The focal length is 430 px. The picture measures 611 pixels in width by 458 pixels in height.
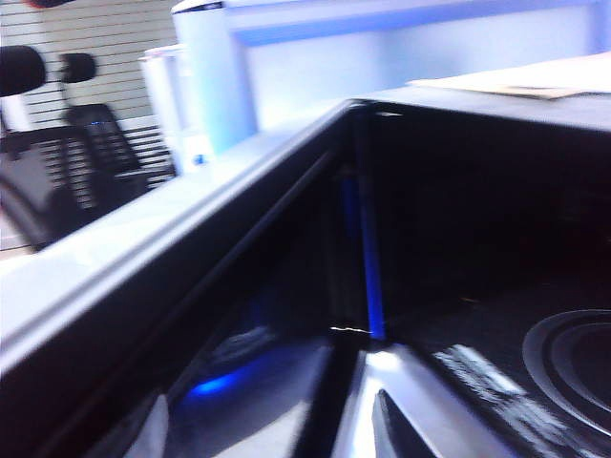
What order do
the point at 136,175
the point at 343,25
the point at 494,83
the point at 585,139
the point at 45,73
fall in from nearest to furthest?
the point at 585,139 → the point at 494,83 → the point at 343,25 → the point at 45,73 → the point at 136,175

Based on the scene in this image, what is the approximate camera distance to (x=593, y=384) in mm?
331

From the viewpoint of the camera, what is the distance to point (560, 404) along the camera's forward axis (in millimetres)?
317

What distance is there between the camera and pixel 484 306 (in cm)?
43.3

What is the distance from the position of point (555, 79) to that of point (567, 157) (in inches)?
4.84

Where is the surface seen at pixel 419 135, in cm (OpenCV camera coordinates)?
(7.0, -5.9, 27.9)

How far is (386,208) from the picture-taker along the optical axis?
0.376m

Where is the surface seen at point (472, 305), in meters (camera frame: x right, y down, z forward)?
(0.161, 0.079, 0.436)

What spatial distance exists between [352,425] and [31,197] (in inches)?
55.38

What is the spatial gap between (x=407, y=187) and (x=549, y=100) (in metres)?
0.157

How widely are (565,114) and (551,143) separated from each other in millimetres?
19

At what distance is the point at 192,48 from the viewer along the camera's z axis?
1.442ft

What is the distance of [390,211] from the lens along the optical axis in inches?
14.95

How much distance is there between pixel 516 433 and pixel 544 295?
184 mm

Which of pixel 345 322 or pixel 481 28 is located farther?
pixel 481 28

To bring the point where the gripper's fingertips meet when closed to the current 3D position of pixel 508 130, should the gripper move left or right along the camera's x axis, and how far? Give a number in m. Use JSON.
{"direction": "right", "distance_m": 0.105}

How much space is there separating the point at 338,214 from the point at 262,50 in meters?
0.232

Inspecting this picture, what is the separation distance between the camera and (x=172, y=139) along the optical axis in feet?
5.617

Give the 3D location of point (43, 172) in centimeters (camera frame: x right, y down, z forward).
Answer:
(-88.5, -18.3, 144.4)

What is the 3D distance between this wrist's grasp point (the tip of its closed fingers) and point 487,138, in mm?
185

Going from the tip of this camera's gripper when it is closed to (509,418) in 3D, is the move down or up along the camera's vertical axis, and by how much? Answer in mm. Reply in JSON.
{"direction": "down", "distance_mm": 100}

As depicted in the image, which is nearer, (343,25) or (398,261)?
(398,261)

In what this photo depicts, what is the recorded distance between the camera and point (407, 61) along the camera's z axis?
566 mm

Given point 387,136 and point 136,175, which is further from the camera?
point 136,175

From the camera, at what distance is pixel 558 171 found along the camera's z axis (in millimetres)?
196

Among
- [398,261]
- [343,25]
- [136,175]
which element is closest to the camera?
[398,261]

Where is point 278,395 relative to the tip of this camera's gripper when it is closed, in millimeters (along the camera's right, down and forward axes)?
(-20, 113, 293)
